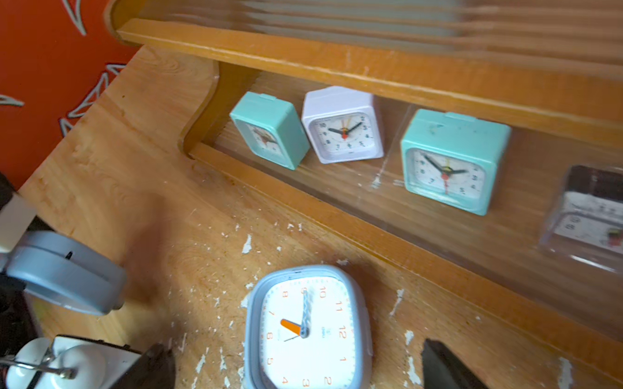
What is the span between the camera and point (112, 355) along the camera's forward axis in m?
0.237

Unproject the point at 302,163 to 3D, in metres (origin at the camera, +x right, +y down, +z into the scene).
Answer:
(-0.011, -0.033, 0.339)

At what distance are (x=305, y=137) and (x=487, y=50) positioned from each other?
19.1cm

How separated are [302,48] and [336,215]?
144mm

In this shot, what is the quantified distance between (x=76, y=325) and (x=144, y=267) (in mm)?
103

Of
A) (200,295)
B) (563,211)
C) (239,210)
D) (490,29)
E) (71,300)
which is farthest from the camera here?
(239,210)

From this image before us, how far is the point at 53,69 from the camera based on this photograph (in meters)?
0.550

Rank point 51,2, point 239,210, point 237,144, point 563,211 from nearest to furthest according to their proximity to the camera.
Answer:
point 563,211, point 239,210, point 237,144, point 51,2

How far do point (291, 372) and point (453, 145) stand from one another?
0.187m

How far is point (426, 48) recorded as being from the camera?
14.6cm

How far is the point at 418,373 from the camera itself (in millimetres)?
230

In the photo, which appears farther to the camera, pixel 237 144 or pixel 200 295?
pixel 237 144

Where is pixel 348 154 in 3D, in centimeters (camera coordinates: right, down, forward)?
(3.3, -3.5, 28.9)

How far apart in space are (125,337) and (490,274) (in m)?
0.350

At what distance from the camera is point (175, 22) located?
0.805 feet

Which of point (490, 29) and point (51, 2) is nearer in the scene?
point (490, 29)

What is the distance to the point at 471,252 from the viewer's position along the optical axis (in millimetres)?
249

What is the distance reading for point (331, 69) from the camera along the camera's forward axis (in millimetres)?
155

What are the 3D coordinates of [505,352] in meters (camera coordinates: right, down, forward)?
(0.128, 0.097, 0.219)

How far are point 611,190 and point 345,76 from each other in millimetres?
147

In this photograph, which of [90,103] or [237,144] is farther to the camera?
[90,103]

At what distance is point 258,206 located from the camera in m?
0.338

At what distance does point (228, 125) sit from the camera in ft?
1.329
